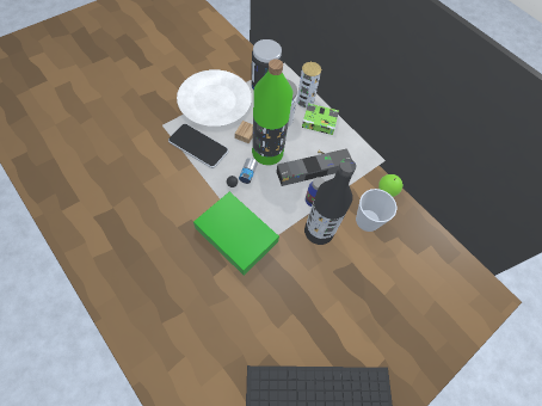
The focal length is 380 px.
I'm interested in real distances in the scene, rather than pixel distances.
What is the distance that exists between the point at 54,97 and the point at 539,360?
223.5 centimetres

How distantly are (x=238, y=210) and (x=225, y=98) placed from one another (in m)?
0.395

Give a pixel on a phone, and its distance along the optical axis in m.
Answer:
(198, 146), 1.046 m

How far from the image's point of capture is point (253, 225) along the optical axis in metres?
0.911

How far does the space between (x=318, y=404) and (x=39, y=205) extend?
79.9cm

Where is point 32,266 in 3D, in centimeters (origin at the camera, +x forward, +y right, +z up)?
(181.0, -113.2, -30.3)

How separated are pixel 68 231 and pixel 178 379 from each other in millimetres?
441

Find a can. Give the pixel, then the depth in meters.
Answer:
(308, 84), 1.054 meters

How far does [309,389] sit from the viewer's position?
777 mm

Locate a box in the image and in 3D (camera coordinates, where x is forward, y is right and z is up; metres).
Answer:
[310,167], at (0.998, 0.105, 0.093)

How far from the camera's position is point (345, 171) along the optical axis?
68.7cm

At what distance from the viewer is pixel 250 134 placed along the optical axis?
1056mm

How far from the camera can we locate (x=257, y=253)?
0.878 meters

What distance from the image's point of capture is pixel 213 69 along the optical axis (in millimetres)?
1167

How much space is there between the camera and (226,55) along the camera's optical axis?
1.225 m

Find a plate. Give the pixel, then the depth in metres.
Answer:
[214,98], 1.133 metres

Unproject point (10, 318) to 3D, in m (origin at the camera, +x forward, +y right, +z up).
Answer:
(1.698, -1.164, -0.513)

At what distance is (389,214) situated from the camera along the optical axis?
3.040 ft
